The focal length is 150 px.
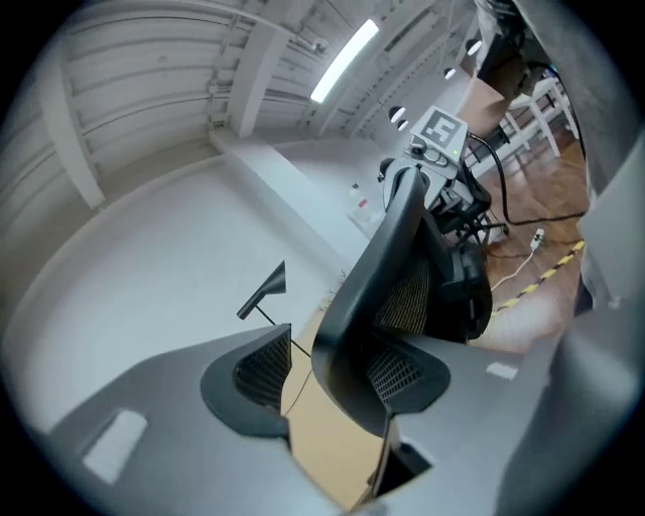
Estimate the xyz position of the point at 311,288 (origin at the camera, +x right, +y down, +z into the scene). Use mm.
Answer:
(-128, 337, 1387)

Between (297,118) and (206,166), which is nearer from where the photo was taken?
(206,166)

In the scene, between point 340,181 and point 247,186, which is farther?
point 340,181

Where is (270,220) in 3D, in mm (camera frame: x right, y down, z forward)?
(-547, -321, 1445)

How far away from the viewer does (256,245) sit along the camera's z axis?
1264 mm

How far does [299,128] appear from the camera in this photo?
2483 mm

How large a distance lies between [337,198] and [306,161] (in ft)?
2.639

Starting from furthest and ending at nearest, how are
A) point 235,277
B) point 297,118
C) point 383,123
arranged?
point 383,123 → point 297,118 → point 235,277

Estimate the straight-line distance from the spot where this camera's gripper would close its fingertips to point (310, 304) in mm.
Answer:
1283

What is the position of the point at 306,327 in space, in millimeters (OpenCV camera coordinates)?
(-152, 600, 1146)

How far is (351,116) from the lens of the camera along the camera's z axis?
136.62 inches

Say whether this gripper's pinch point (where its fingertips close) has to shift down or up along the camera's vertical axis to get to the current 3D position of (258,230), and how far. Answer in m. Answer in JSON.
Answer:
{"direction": "up", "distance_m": 0.259}

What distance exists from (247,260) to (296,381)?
93.9 centimetres

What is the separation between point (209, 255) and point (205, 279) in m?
0.193

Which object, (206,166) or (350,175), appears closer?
(206,166)

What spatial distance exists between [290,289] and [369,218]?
1.288m

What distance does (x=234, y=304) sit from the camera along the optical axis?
98.0 cm

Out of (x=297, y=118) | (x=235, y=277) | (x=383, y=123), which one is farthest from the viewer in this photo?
(x=383, y=123)

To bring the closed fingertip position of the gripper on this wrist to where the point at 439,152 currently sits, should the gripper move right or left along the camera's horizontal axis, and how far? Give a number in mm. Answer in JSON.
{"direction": "right", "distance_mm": 186}

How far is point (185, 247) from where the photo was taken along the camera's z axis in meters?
0.918

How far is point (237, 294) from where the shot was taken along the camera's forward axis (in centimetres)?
102.1

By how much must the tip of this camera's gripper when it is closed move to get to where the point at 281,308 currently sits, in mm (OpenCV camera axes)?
(-364, 404, 1054)

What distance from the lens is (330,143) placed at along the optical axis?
3056 millimetres

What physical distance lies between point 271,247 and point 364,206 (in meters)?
1.218

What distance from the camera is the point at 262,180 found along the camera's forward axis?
1306mm

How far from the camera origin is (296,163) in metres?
2.088

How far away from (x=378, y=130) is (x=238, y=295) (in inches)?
279.00
